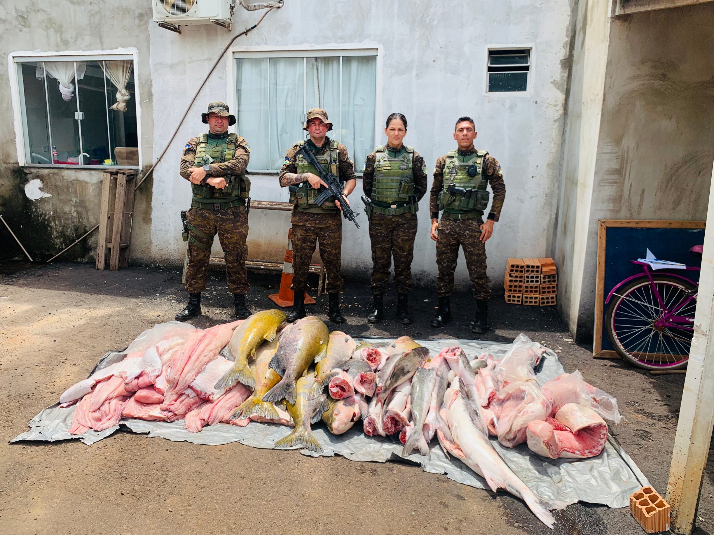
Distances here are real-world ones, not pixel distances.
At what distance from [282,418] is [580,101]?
456cm

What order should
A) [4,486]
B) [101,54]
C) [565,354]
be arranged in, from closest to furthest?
[4,486], [565,354], [101,54]

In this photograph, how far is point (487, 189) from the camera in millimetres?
5875

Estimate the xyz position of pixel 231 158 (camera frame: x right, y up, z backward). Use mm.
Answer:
(-1347, 1168, -5643)

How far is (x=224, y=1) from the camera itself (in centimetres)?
673

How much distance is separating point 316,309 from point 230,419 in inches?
110

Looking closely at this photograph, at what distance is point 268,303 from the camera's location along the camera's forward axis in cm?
654

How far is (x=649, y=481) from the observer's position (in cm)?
322

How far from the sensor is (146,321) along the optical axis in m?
5.78

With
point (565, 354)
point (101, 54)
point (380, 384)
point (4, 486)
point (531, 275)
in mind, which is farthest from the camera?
point (101, 54)

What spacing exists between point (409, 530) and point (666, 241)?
376 cm

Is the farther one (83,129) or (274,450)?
(83,129)

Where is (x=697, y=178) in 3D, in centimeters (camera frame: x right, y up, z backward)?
(318, 83, -496)

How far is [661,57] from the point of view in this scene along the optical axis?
4.79 m

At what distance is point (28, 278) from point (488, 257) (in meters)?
6.35

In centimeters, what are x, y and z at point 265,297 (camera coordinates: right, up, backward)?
(-117, -39, -676)

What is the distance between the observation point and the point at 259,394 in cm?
375

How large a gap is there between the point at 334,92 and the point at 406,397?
4.76 metres

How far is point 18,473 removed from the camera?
314cm

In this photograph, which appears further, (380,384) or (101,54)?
(101,54)

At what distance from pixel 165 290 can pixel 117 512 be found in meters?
4.40

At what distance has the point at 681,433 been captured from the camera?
270 cm

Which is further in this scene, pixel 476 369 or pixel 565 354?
pixel 565 354
